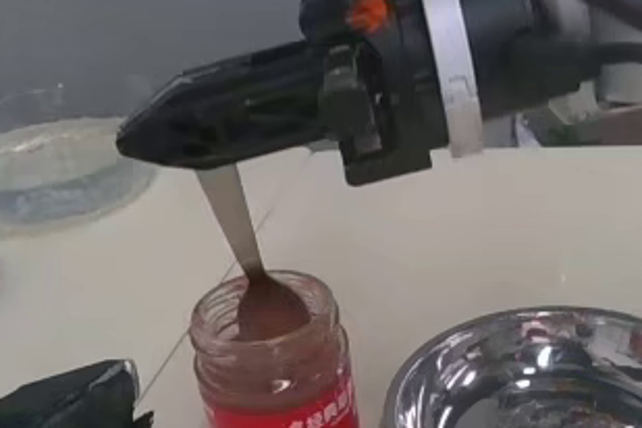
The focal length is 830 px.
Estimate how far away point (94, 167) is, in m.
0.563
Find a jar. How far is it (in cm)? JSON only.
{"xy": [277, 395], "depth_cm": 29.0}
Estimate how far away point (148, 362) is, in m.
0.407
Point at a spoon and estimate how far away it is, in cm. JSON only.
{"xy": [273, 312], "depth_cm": 29.5}
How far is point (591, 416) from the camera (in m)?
0.336
